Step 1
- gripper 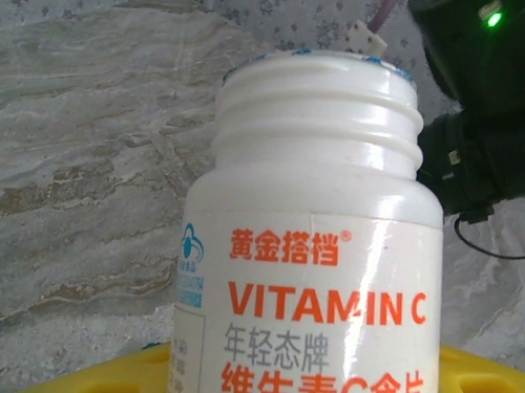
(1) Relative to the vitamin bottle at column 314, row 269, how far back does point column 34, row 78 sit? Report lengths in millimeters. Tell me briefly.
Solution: About 379 mm.
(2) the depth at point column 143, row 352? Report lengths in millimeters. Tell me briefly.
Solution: Maybe 83 mm.
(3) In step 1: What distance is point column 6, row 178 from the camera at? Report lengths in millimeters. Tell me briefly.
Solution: Roughly 339 mm from the viewpoint.
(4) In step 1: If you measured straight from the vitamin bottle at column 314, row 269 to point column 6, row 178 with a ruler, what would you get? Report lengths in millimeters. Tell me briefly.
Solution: Roughly 356 mm in a straight line.
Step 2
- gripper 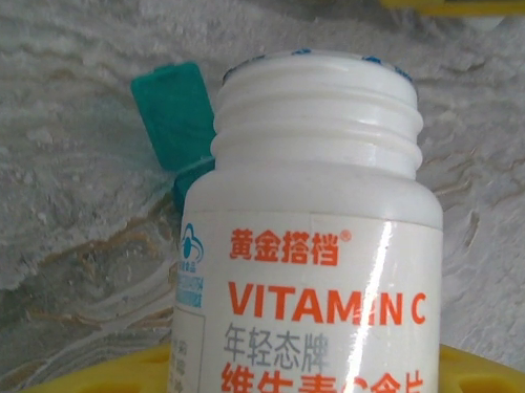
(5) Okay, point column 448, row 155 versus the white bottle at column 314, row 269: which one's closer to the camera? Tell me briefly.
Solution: the white bottle at column 314, row 269
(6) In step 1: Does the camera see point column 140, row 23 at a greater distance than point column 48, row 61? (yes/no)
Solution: yes
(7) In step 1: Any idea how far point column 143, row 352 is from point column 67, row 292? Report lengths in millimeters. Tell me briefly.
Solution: 237 mm or so.
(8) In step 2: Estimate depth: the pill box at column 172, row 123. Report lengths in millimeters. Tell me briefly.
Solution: 164 mm, roughly.
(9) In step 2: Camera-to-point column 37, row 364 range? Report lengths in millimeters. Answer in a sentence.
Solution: That's 153 mm.
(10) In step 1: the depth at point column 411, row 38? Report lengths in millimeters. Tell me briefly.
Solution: Roughly 590 mm.
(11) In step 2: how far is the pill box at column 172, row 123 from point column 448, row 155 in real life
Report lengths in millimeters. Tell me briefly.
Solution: About 162 mm apart.
